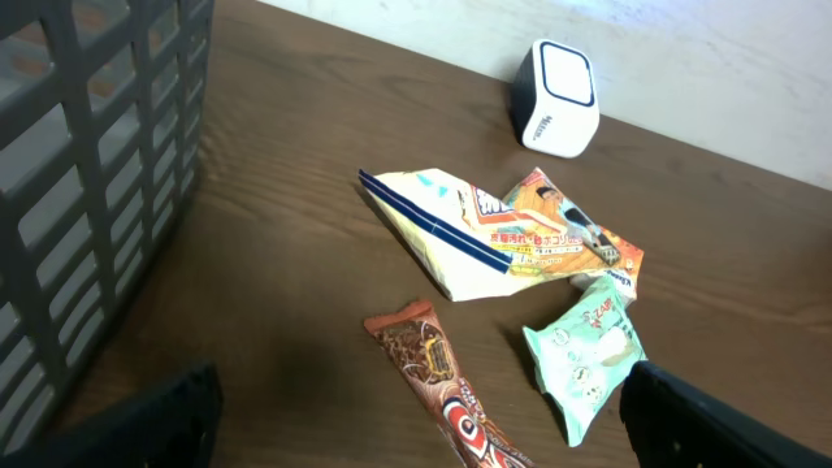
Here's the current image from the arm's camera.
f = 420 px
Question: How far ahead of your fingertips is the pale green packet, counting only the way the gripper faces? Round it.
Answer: The approach depth from the fingertips to the pale green packet is about 6 in.

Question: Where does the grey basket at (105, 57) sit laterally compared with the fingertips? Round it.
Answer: Laterally, the grey basket lies away from the gripper tips by 4 in left.

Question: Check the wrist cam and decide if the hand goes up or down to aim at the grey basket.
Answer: To line up on the grey basket, the camera view shows the gripper should go up.

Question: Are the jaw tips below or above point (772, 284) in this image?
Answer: The jaw tips appear below point (772, 284) in the image.

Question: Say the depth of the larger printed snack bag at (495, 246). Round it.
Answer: Looking through the camera, the larger printed snack bag at (495, 246) is about 12 in away.

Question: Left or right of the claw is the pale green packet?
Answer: Relative to my fingers, the pale green packet is on my right.

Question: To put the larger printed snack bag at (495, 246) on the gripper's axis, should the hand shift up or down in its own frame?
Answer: For pointing at the larger printed snack bag at (495, 246), the required vertical shift in the gripper's own frame is down.

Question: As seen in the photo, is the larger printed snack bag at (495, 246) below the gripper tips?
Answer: No.

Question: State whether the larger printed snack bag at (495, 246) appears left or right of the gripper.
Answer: Relative to the gripper, the larger printed snack bag at (495, 246) is on the right.

